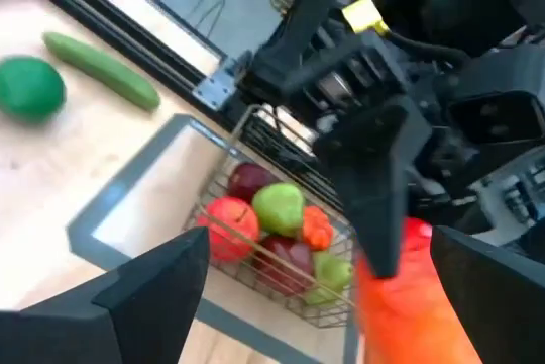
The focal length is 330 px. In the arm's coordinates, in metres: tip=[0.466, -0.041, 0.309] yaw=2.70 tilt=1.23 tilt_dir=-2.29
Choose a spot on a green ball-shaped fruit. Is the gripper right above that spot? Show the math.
Green ball-shaped fruit: at (27, 85)
Going straight down, the gripper lands: below the image
Error right in the image ≈ -0.186 m
Error up in the image ≈ 0.257 m
Image right, in the arm's axes = (cos(yaw), sin(yaw)) = (cos(2.70), sin(2.70)) = (-0.904, 0.427)
Image up, in the arm's axes = (-sin(yaw), cos(yaw)) = (-0.427, -0.904)
Move = error right × image right + error up × image up = -0.186 × (-0.904, 0.427) + 0.257 × (-0.427, -0.904) = (0.058, -0.312) m
Goal = tip + move = (0.466, -0.041) + (0.058, -0.312) = (0.524, -0.353) m
Length of the move = √(0.058² + (-0.312)²) = 0.317 m
Lined up (within 0.02 m)? 0.317 ≥ 0.02, so no
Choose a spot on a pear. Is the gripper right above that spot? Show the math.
Pear: at (279, 200)
Going straight down, the gripper lands: below the image
Error right in the image ≈ 0.119 m
Error up in the image ≈ 0.226 m
Image right, in the arm's axes = (cos(yaw), sin(yaw)) = (cos(2.70), sin(2.70)) = (-0.904, 0.427)
Image up, in the arm's axes = (-sin(yaw), cos(yaw)) = (-0.427, -0.904)
Move = error right × image right + error up × image up = 0.119 × (-0.904, 0.427) + 0.226 × (-0.427, -0.904) = (-0.204, -0.153) m
Goal = tip + move = (0.466, -0.041) + (-0.204, -0.153) = (0.262, -0.194) m
Length of the move = √((-0.204)² + (-0.153)²) = 0.255 m
Lined up (within 0.02 m)? 0.255 ≥ 0.02, so no
